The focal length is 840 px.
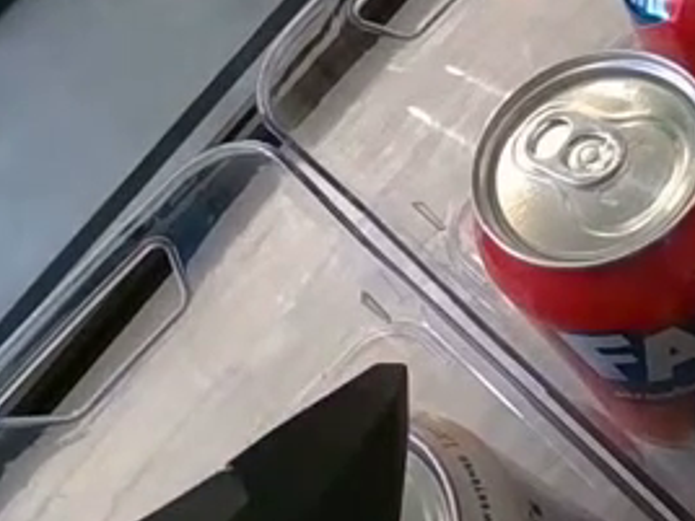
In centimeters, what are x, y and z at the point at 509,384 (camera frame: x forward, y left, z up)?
(29.9, -5.9, -4.5)

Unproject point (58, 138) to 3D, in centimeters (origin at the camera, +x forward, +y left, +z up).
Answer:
(232.6, 73.4, 31.6)

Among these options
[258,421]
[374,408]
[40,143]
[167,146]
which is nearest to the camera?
[374,408]

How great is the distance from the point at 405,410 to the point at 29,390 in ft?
1.14

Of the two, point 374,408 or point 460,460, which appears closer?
point 374,408

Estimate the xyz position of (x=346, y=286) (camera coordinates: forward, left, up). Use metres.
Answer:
(0.360, -0.001, -0.011)

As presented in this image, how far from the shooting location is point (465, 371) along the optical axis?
31.1 cm

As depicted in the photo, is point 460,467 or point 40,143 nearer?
point 460,467

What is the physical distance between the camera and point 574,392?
0.28 meters

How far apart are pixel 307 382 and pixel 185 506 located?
279mm

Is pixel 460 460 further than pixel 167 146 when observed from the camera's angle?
No

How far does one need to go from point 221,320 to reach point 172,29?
6.693 feet

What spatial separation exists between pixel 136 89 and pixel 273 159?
193.2 cm

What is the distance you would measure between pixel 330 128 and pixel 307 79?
0.03 m

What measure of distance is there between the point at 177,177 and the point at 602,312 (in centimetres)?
29.3

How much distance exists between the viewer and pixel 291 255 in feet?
1.26

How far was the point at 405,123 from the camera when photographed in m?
0.39

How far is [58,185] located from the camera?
87.61 inches

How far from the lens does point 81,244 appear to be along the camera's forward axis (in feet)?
6.76

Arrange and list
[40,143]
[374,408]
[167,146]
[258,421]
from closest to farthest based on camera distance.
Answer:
1. [374,408]
2. [258,421]
3. [167,146]
4. [40,143]

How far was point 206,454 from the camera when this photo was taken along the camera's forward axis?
35.9 cm

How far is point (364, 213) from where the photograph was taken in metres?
0.37

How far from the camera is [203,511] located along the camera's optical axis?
0.228 ft
